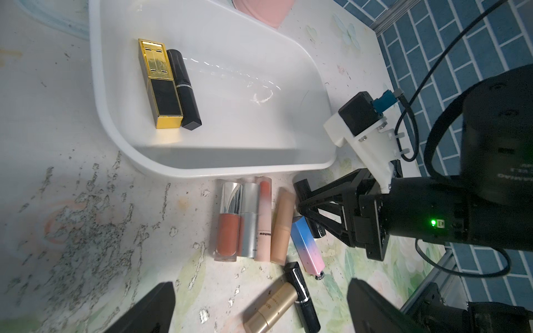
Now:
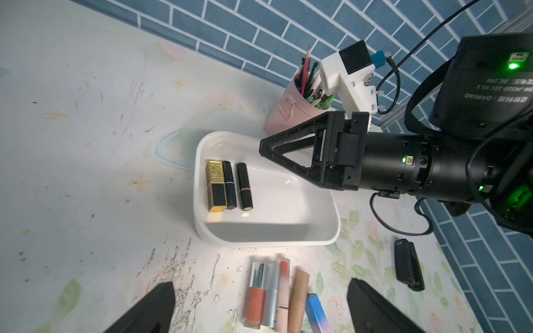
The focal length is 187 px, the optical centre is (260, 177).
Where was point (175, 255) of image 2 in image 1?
[94, 177]
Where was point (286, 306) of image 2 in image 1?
[268, 232]
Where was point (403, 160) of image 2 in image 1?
moved
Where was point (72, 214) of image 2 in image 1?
out of view
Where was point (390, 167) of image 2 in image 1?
moved
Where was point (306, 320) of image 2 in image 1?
[291, 244]
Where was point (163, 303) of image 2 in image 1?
on the gripper
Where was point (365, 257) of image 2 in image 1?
hidden
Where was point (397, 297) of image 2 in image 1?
hidden
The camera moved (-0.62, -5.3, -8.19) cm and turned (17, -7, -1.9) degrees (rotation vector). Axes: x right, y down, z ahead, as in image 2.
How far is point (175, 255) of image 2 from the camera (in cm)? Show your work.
In image 1: (94, 177)
Lens distortion: small, but non-square pixels can throw off triangulation
Depth ≈ 24.6 cm
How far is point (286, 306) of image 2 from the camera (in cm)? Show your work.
In image 1: (268, 232)
Lens distortion: small, but non-square pixels can throw off triangulation
Depth ≈ 26.7 cm
